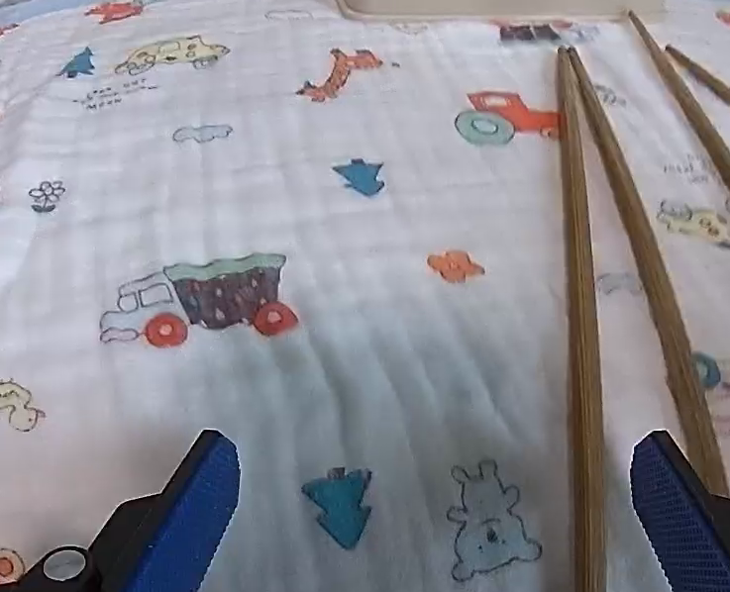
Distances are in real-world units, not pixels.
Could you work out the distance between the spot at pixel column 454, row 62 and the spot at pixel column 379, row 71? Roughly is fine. 3 centimeters
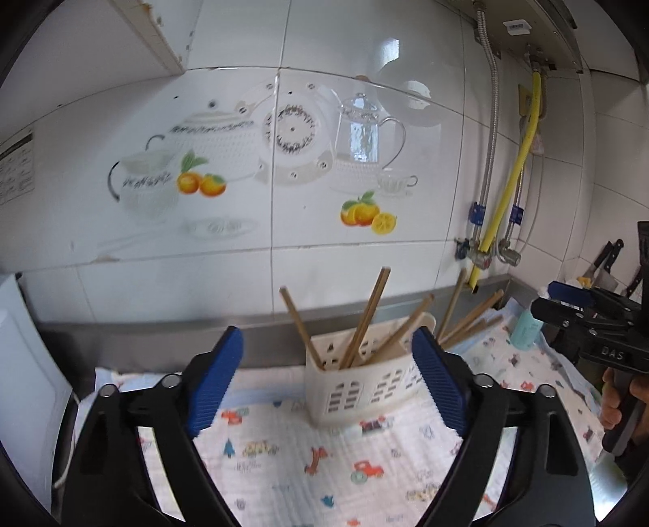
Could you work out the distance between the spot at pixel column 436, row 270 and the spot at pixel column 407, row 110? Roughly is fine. 31 centimeters
